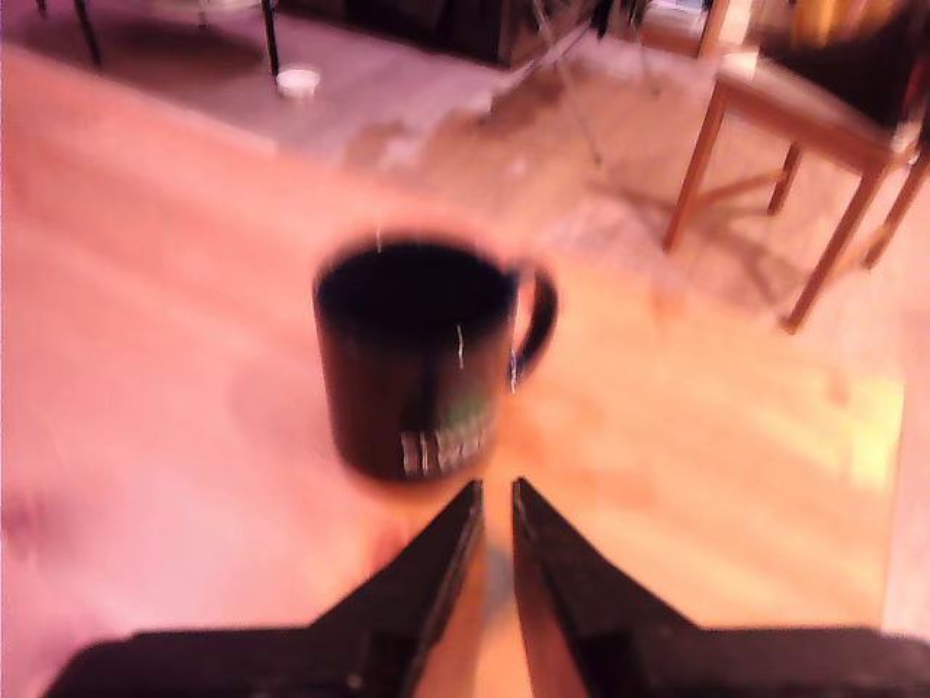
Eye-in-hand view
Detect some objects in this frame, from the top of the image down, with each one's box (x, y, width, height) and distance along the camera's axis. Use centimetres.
1. wooden chair: [663, 3, 267, 330], 130.1 cm
2. white bowl: [276, 67, 45, 33], 227.9 cm
3. black mug: [314, 237, 243, 243], 23.2 cm

